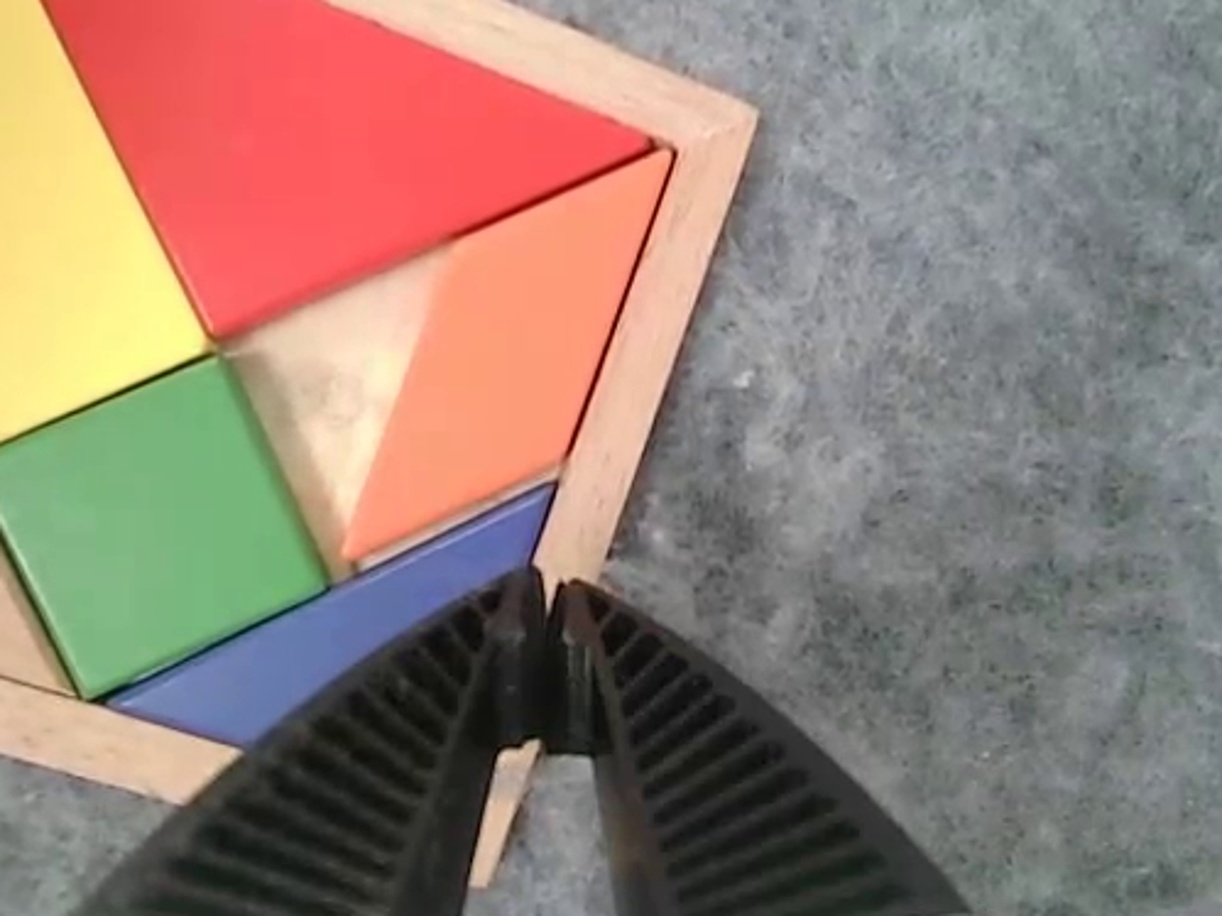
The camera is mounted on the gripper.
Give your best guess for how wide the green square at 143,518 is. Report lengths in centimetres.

3.5 centimetres.

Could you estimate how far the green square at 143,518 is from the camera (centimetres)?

15.0 centimetres.

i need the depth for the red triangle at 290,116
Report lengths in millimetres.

153 millimetres.

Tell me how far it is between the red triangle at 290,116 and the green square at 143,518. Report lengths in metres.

0.058 metres.

